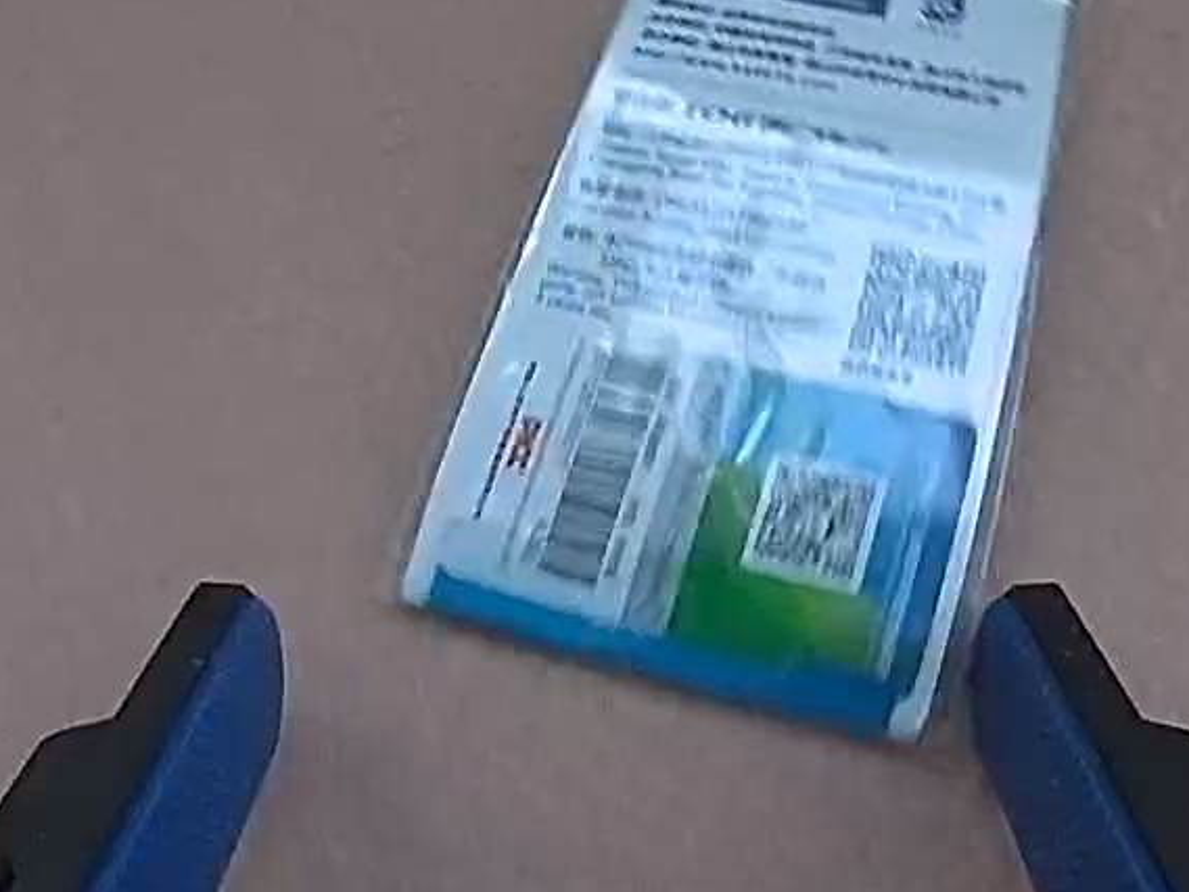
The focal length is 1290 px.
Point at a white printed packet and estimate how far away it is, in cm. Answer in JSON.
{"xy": [736, 404], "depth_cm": 13.3}
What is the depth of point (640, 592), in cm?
12.6
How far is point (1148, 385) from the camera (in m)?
0.135
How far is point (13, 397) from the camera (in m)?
0.152
